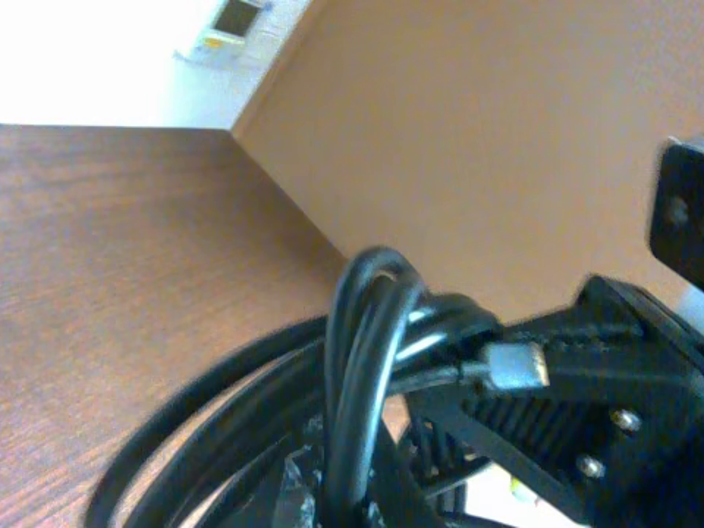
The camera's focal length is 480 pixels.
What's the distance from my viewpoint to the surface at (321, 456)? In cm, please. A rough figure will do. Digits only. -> 7
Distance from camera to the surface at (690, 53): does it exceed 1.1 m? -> No.
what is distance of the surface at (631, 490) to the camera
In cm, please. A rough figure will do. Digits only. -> 15
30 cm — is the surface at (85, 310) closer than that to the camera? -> No.
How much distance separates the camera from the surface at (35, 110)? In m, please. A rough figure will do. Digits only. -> 0.59
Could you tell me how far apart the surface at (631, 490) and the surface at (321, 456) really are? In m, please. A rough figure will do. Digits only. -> 0.13
